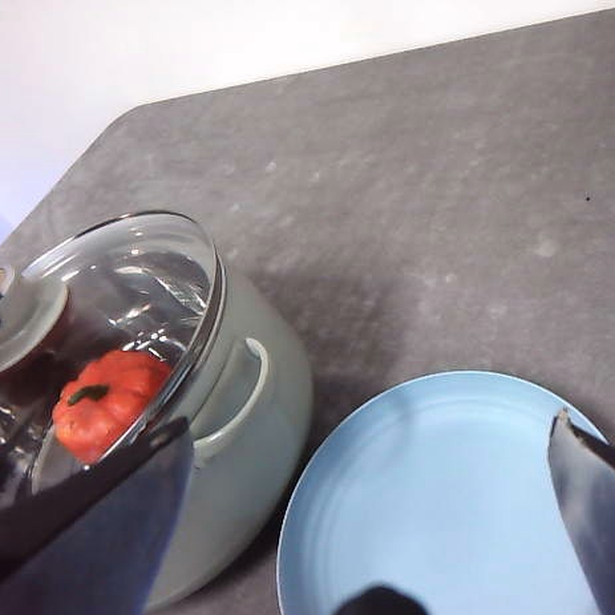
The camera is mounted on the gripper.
Getting the TCP in line with the blue plate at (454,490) takes 50 mm to the right and 155 mm down.
The off-center distance of the pumpkin from the gripper centerline is 163 mm to the left.
The approach-axis offset between the TCP and the lid is 320 mm.
The left/right gap between the gripper fingers and the lid measures 180 mm to the left.
Depth-wise, along the approach, the pumpkin lies in front of the fingers by 216 mm.
